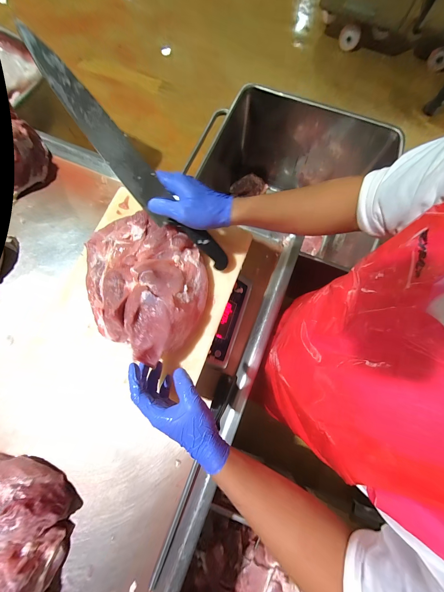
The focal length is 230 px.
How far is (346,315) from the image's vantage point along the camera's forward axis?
261 mm

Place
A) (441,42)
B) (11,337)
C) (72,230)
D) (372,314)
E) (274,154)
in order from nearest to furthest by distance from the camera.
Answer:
(372,314) < (11,337) < (72,230) < (274,154) < (441,42)

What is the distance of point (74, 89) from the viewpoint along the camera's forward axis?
0.273 meters

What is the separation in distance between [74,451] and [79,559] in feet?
0.617

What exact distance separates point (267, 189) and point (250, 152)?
21.5 cm

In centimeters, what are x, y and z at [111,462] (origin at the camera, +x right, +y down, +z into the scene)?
(-23.4, 35.5, 48.1)

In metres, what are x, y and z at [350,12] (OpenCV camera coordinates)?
(0.970, -2.137, 1.703)

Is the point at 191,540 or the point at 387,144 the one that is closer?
the point at 191,540

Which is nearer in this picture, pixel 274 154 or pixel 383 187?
pixel 383 187

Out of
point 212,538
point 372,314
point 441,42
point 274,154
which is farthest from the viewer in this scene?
point 441,42

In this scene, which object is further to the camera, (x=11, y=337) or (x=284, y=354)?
(x=11, y=337)

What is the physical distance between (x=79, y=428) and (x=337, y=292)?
587 millimetres

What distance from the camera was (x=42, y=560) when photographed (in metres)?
0.408

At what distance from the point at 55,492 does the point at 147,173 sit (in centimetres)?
61.1

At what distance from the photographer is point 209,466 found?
28.9 centimetres

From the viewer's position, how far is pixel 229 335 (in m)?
0.511

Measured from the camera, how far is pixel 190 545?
1.401 feet

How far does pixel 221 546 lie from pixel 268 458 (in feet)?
1.052

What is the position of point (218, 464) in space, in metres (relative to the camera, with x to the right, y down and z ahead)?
(-0.005, 0.216, 0.289)

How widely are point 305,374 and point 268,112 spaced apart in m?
1.213

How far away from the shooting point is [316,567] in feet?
0.829

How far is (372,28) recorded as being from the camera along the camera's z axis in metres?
1.715

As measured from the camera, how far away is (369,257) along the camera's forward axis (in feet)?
0.894
